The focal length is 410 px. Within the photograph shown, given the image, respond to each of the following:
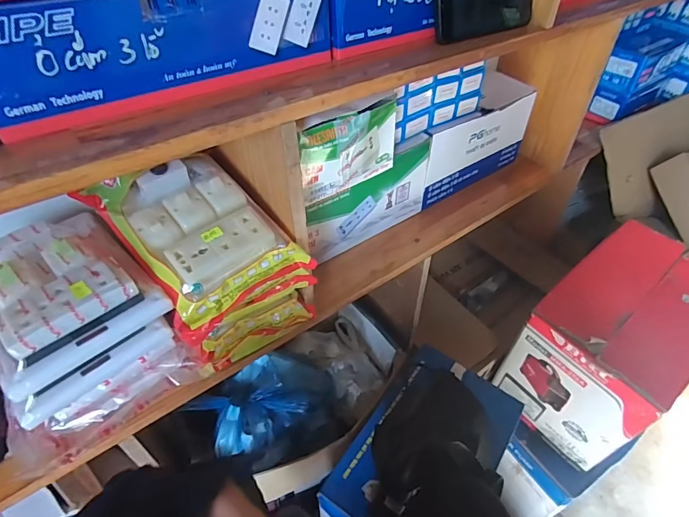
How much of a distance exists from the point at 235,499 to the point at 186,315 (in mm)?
183

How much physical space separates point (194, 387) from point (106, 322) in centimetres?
15.8

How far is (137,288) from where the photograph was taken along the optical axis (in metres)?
0.402

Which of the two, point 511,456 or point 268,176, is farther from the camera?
point 511,456

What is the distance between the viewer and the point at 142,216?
0.444 meters

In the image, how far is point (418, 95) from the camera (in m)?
0.585

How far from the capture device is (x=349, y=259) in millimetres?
655

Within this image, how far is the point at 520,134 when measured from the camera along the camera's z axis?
31.64 inches

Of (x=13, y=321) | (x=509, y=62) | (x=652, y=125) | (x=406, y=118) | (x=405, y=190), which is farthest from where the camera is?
(x=652, y=125)

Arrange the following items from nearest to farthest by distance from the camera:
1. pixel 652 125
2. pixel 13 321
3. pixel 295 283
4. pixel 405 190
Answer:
pixel 13 321
pixel 295 283
pixel 405 190
pixel 652 125

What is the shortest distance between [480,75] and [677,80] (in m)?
0.728

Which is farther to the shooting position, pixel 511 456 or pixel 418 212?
pixel 511 456

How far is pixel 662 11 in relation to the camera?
0.979 meters

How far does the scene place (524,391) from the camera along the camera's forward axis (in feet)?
2.521

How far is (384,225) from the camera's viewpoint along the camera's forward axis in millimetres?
691

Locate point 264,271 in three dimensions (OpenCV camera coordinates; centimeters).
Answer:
(-8.4, 1.5, 44.7)

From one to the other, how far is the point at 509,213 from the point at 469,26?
662 millimetres

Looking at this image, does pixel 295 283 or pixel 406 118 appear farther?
pixel 406 118

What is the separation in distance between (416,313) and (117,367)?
0.505m

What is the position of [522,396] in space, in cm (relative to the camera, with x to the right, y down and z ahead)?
(34.7, 26.8, 78.1)

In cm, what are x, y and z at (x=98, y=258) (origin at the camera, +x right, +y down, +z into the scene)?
(-23.3, 0.1, 41.0)

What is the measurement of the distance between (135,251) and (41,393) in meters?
0.151

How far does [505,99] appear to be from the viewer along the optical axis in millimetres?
794
